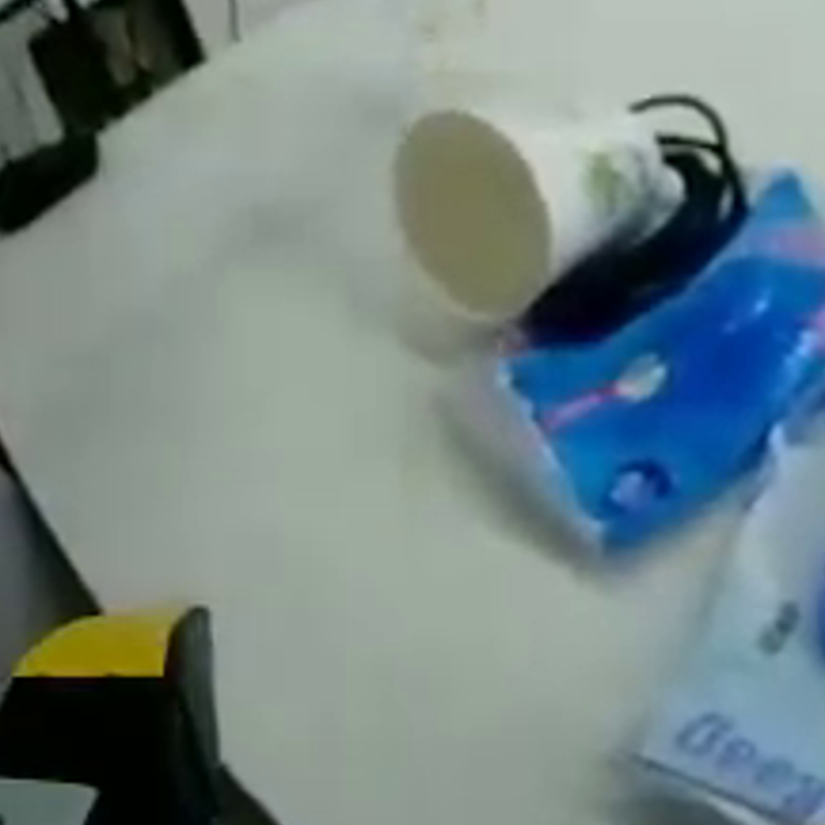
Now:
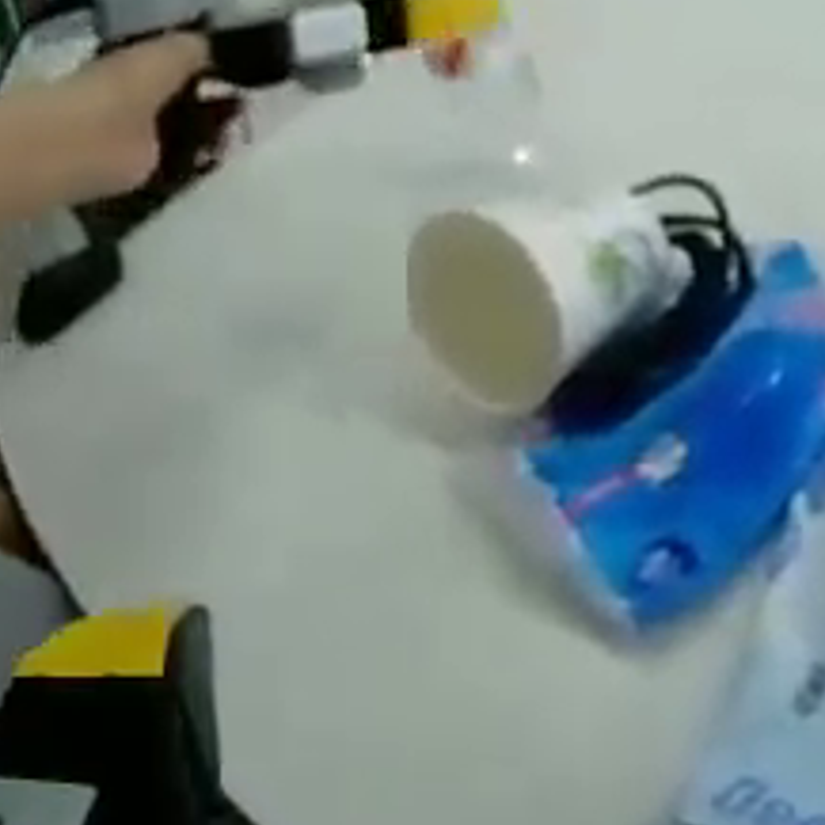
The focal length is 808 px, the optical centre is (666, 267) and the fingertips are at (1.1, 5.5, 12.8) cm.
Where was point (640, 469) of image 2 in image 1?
[618, 388]
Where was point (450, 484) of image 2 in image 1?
[426, 392]
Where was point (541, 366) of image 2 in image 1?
[526, 277]
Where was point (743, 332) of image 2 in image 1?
[732, 258]
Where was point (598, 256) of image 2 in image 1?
[592, 169]
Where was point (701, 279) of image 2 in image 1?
[694, 202]
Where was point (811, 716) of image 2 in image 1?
[778, 655]
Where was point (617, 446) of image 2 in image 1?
[597, 363]
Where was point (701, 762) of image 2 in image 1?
[664, 695]
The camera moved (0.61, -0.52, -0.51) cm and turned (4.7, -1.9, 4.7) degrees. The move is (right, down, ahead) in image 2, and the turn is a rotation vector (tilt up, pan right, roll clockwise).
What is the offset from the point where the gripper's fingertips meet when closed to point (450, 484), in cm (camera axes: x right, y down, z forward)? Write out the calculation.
Match in image 1: (426, 392)
Lens distortion: too large to triangulate
Estimated depth ≈ 28.1 cm
Right of the camera ≈ -7.9 cm
Down from the camera ≈ 8.0 cm
From the fingertips = (right, down, depth) - fingertips = (-7.9, 8.0, 28.1) - (1.1, 5.5, 12.8) = (-9.0, 2.5, 15.3) cm
Between the fingers? no
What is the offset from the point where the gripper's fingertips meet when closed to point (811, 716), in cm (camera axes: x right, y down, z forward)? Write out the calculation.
Match in image 1: (778, 655)
Lens distortion: too large to triangulate
Estimated depth ≈ 18.1 cm
Right of the camera ≈ 3.7 cm
Down from the camera ≈ 11.5 cm
From the fingertips = (right, down, depth) - fingertips = (3.7, 11.5, 18.1) - (1.1, 5.5, 12.8) = (2.6, 6.0, 5.3) cm
Between the fingers? no
